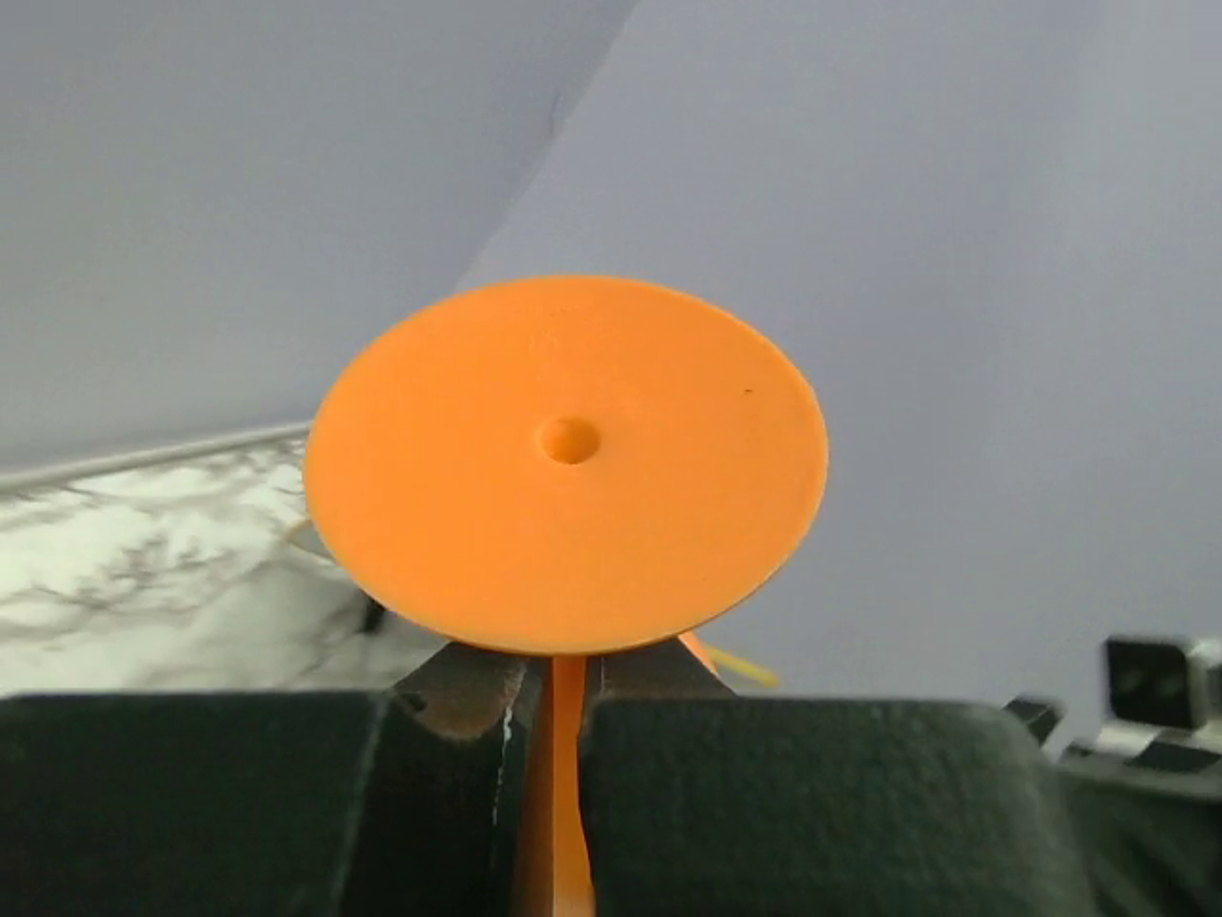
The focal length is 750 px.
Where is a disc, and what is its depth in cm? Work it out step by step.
Position in the image: (562, 467)
Opposite edges: (304, 466), (825, 466)
Apparent span = 825 - 304 = 521 px
Physical span ≈ 7.4 cm
Depth = focal length · physical span / apparent span = 750 · 7.4 / 521 = 10.7 cm
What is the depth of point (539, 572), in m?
0.096
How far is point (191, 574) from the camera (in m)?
0.601
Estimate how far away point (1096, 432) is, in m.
0.590
